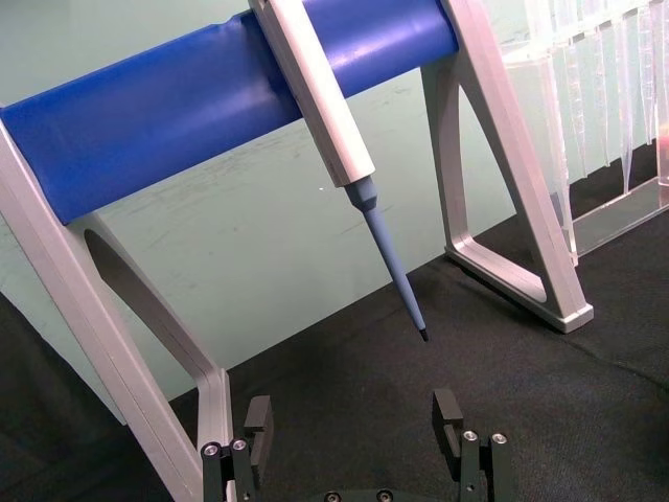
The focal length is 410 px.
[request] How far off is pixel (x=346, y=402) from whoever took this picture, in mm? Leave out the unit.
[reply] 289
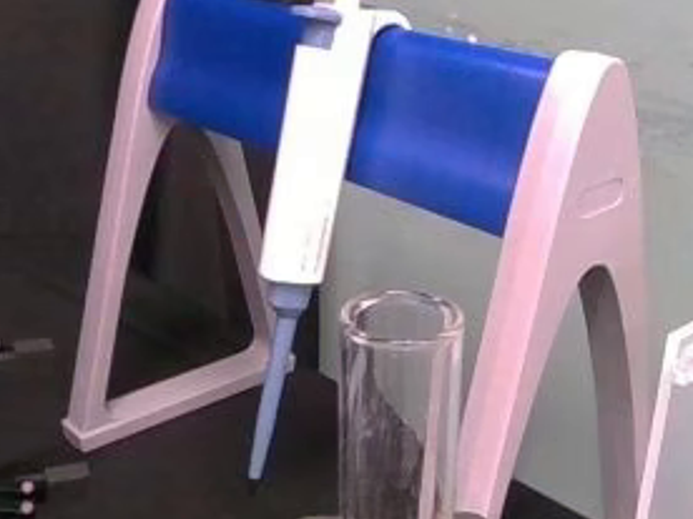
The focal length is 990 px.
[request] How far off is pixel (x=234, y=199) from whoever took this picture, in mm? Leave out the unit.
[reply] 628
